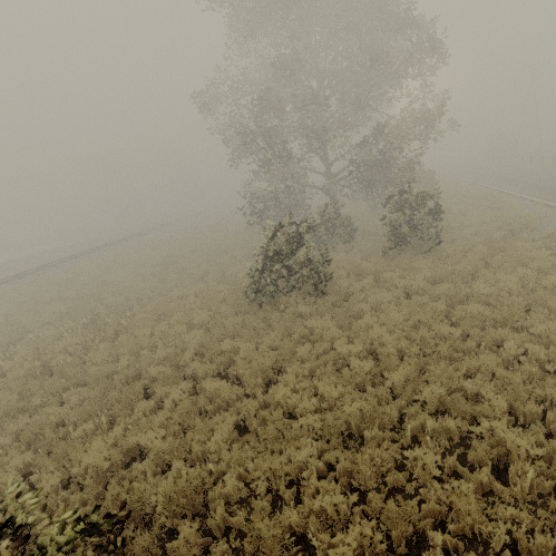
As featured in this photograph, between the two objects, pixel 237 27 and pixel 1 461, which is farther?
pixel 237 27

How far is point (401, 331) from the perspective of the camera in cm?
920

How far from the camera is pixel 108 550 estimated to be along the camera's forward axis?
13.7 ft

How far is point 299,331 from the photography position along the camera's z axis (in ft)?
34.9

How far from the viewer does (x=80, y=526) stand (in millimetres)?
3864

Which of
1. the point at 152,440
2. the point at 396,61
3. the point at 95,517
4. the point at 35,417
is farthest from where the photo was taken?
the point at 396,61

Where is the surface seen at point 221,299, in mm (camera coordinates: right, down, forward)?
(-2352, 921, 15416)

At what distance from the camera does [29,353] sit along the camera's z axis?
13.4 m

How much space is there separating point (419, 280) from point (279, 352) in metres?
5.58

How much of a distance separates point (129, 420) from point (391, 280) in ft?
33.6

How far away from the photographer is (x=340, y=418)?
683 centimetres

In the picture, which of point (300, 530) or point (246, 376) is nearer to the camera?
point (300, 530)

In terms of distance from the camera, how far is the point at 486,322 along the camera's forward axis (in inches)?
349

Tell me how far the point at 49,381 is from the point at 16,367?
1.61 meters

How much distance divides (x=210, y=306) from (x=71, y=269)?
21372 mm

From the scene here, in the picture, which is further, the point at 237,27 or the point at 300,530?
the point at 237,27

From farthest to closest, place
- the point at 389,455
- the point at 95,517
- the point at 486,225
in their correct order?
the point at 486,225, the point at 389,455, the point at 95,517

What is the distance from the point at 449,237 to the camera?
16.5 metres

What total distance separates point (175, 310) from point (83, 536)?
10527 millimetres

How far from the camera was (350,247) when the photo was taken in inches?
713

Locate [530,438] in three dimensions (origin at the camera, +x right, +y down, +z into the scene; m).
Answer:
(3.89, 2.47, 5.11)
